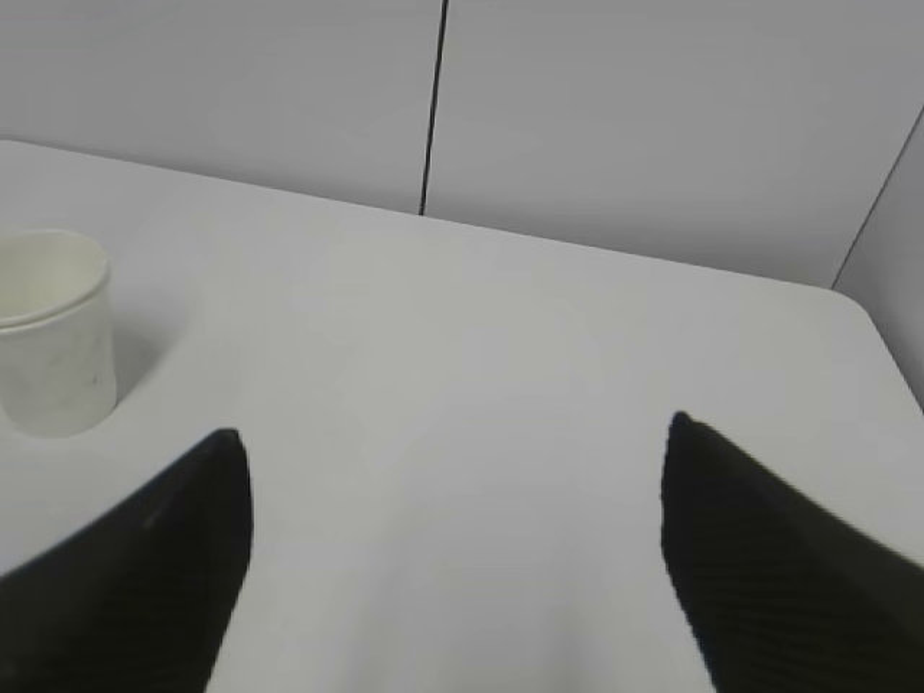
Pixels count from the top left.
Q: Along the direction of approach, how far does the cup @ (55, 324) lie ahead of the tips?
A: Approximately 0.208m.
Q: How far must the arm move sideways so the gripper is aligned with the cup @ (55, 324)?
A: 0.184m left, approximately.
